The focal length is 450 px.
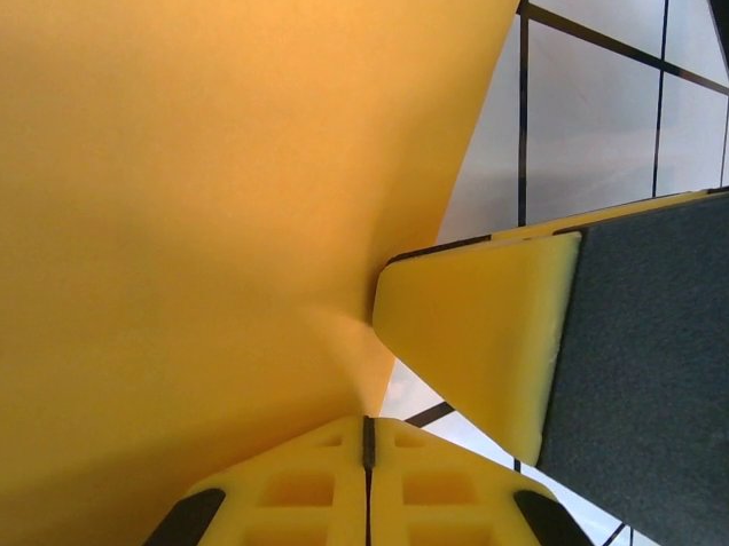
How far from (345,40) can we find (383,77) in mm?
11

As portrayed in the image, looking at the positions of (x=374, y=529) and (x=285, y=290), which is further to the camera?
(x=285, y=290)

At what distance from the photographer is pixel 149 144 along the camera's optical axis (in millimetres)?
64

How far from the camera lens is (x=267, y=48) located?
7.4 cm

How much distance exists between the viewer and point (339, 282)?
0.089 m

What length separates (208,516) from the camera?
57mm

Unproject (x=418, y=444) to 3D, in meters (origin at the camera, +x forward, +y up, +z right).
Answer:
(0.078, -0.030, 0.009)

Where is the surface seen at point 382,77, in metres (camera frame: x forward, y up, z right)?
(0.090, 0.039, 0.004)

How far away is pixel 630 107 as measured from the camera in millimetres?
166

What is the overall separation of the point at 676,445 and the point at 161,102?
8.5 centimetres

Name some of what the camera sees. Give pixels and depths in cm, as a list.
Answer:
- paper [205, 226]: 7.1 cm

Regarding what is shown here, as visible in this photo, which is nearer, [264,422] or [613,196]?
[264,422]

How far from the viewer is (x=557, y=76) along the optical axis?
0.433 feet

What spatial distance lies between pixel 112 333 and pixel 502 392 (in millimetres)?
57

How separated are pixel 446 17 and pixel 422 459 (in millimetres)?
91

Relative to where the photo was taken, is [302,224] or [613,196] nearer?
[302,224]

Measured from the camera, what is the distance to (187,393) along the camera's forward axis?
71 millimetres

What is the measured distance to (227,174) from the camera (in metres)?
0.072
